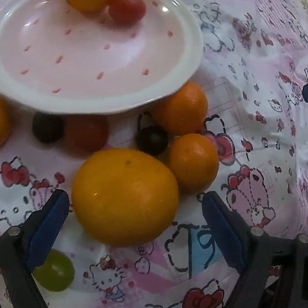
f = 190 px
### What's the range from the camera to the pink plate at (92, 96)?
Estimated at 0.117 m.

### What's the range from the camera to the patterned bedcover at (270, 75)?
Estimated at 0.194 m.

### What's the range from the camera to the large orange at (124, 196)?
Estimated at 0.091 m.

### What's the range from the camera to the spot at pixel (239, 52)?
Estimated at 0.180 m.

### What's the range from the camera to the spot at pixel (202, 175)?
Estimated at 0.120 m.

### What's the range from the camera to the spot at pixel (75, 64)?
Estimated at 0.130 m.

